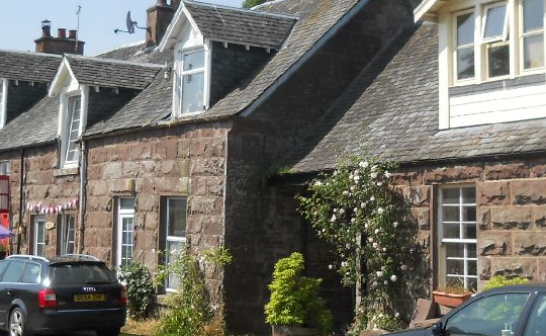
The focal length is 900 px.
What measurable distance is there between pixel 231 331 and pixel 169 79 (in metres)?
7.92

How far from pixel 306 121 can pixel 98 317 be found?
18.7ft

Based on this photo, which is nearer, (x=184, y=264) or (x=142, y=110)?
(x=184, y=264)

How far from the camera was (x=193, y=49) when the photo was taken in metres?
19.2

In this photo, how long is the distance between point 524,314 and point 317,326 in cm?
677

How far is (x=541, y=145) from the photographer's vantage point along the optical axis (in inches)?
495

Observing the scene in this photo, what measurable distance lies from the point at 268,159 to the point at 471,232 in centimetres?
509

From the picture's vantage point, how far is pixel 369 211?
14910 millimetres

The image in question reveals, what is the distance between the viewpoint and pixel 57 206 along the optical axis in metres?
23.4

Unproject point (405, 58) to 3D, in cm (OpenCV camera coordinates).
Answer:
(279, -230, 1869)

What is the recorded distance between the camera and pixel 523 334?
8.61 m

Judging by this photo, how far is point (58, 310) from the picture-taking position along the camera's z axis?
15.6 m

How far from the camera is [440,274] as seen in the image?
559 inches

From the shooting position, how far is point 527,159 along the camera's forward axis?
12.8 m

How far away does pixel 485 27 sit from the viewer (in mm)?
14592

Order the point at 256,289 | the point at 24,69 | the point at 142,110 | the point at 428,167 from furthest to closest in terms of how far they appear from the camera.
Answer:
the point at 24,69 → the point at 142,110 → the point at 256,289 → the point at 428,167

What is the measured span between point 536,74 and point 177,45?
8675 mm

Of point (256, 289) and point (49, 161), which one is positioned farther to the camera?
point (49, 161)

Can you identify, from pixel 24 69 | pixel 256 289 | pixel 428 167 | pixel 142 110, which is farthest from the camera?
pixel 24 69

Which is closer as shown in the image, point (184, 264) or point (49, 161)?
point (184, 264)

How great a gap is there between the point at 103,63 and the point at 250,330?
968cm

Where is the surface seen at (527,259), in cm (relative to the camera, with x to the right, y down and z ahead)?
(366, 132, 1272)

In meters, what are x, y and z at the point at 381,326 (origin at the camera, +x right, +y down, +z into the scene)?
(1.78, 2.59, 14.59)
